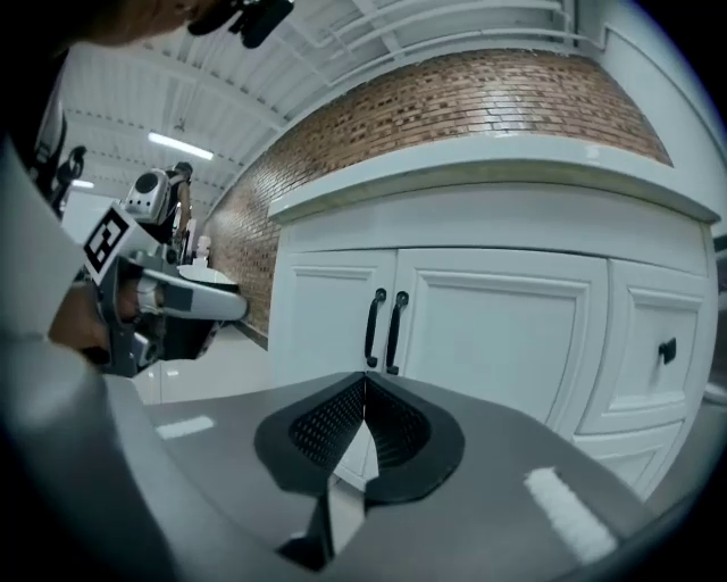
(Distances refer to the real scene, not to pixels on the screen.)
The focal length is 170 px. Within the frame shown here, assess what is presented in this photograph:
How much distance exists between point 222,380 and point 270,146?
2.782 meters

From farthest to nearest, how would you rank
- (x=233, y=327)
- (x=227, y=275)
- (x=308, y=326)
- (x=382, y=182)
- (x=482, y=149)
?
(x=227, y=275)
(x=233, y=327)
(x=308, y=326)
(x=382, y=182)
(x=482, y=149)

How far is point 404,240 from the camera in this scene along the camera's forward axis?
24.6 centimetres

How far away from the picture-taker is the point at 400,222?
0.251 m

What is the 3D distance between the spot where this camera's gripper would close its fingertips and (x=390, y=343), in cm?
14.0

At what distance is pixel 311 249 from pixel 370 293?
178 millimetres

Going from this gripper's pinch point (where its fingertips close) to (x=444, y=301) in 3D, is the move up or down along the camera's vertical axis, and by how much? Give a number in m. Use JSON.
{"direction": "up", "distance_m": 0.037}

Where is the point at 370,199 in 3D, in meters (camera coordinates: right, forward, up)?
(0.011, 0.282, 0.158)

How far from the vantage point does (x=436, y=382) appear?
0.205 meters

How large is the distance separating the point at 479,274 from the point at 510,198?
4.41 inches

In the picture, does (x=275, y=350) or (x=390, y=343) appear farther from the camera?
(x=275, y=350)

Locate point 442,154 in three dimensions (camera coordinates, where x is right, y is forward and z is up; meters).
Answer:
(0.102, 0.179, 0.177)

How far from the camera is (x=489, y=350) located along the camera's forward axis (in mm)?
174

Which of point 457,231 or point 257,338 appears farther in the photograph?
point 257,338

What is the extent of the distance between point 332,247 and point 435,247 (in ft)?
0.629

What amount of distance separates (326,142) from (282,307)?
1.408 meters

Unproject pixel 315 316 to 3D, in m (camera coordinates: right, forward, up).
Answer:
(-0.100, 0.338, -0.056)

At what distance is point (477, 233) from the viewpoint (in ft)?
0.628

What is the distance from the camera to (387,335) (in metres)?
0.248

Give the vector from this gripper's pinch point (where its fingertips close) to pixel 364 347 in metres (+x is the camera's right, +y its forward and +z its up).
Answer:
(0.006, 0.163, -0.041)

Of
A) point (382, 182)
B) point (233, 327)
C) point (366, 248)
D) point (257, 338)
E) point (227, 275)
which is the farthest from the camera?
point (227, 275)

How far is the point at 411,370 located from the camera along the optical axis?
0.735ft

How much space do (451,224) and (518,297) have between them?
12.5cm

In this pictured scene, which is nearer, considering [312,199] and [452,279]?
[452,279]

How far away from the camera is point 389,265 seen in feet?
0.850

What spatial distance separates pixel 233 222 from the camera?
2248 mm

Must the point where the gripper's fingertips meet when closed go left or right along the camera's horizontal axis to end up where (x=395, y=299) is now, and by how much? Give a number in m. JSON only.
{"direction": "right", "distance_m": 0.052}
